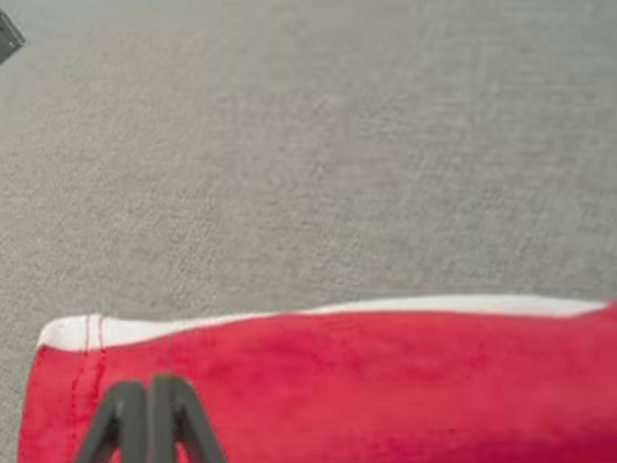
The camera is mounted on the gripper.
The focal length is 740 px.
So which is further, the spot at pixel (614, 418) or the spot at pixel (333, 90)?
The spot at pixel (333, 90)
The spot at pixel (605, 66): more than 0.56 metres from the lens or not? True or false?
False
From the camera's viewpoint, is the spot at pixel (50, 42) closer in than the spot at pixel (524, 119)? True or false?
False
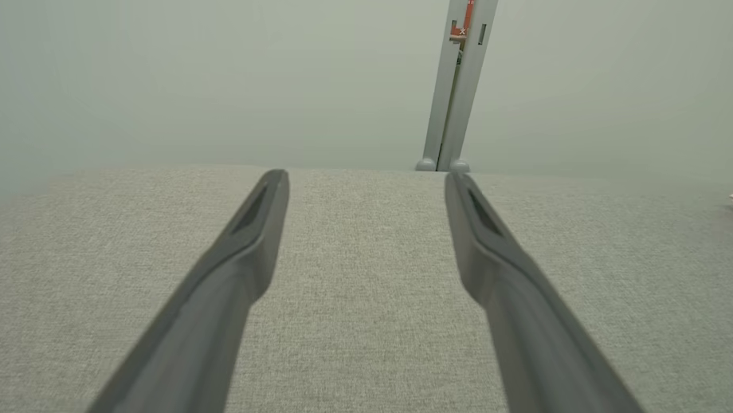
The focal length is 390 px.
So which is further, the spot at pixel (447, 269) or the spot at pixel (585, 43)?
The spot at pixel (585, 43)
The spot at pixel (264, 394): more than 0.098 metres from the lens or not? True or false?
True
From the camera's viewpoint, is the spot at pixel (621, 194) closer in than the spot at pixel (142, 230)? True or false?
False
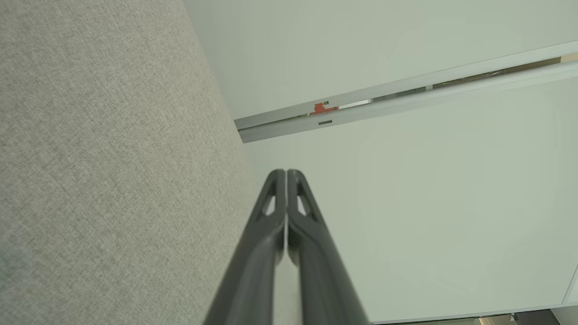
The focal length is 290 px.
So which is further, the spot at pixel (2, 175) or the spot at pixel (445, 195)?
The spot at pixel (445, 195)
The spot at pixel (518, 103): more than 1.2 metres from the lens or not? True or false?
False
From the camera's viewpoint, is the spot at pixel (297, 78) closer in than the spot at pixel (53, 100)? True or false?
False
